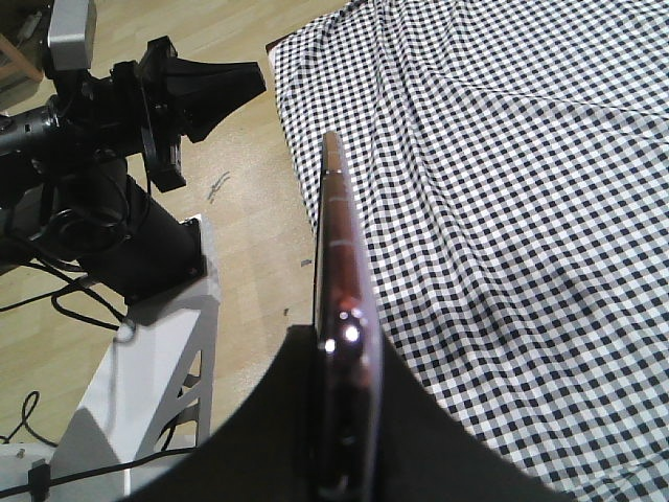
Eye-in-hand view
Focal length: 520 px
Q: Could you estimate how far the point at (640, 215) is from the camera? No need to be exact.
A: approx. 71 cm
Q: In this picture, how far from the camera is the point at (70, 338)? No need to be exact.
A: approx. 161 cm
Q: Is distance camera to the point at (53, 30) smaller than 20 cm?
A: no
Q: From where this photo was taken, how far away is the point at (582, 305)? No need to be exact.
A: approx. 67 cm
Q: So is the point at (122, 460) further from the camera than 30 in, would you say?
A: no
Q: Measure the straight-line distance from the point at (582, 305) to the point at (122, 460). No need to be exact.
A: approx. 56 cm
